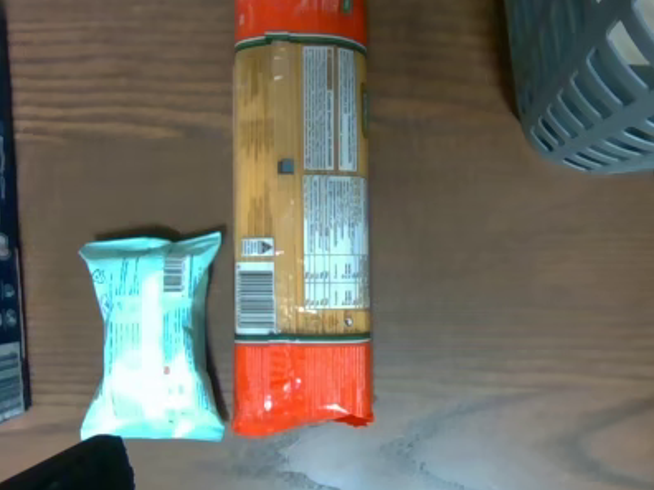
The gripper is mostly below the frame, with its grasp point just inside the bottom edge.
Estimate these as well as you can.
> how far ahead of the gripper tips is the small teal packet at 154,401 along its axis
approx. 7.2 inches
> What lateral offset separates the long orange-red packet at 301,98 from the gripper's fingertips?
1.9 inches left
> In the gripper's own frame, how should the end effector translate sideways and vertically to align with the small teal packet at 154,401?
5.4 inches left, 5.3 inches down
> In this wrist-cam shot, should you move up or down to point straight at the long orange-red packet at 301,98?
up
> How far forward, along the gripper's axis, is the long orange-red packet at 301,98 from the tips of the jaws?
approx. 10.3 inches
